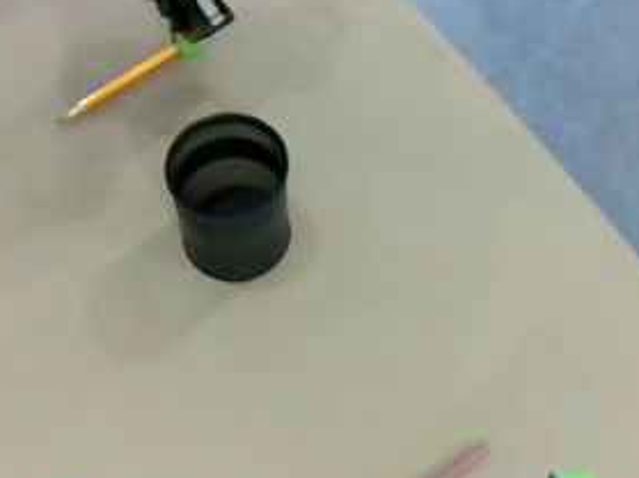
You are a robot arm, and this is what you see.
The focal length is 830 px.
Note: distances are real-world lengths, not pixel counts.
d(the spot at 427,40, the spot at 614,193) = 45.9 inches
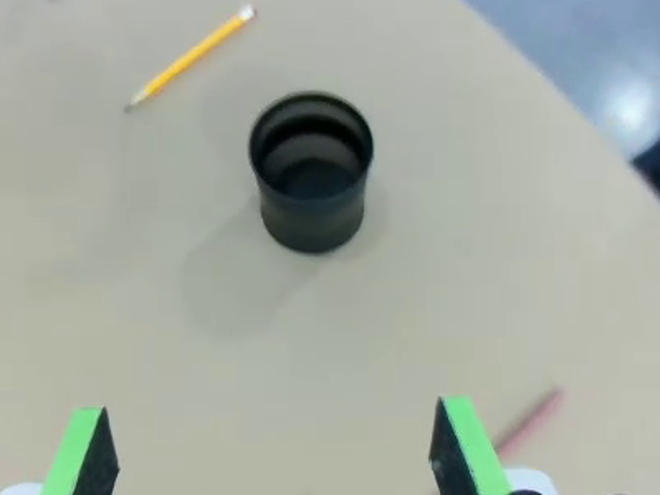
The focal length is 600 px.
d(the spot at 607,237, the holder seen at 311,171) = 10.0 inches
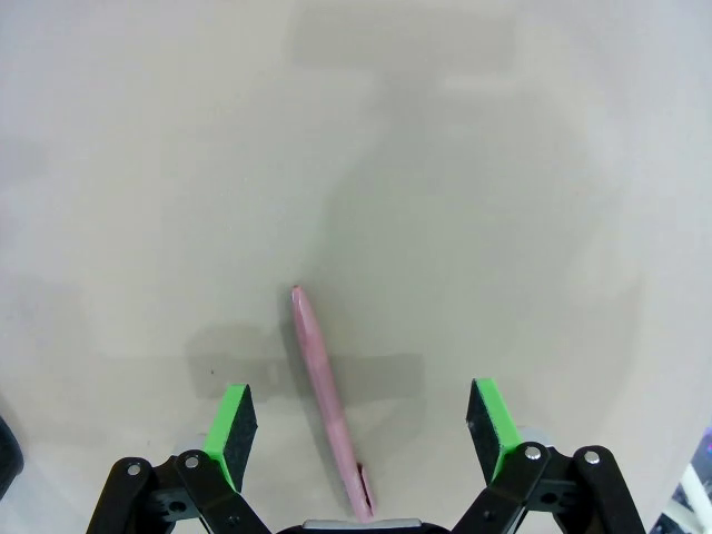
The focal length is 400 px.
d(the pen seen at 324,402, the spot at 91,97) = 5.8 inches
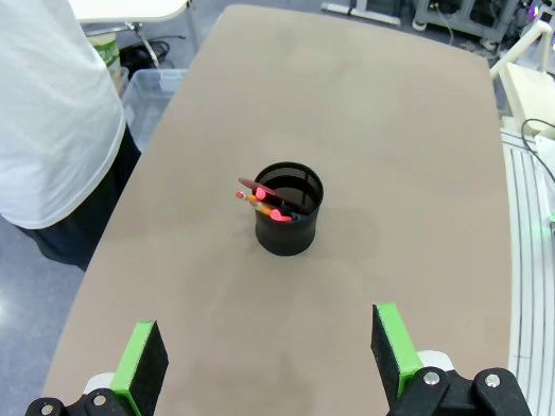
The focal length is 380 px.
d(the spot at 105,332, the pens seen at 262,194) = 10.7 inches
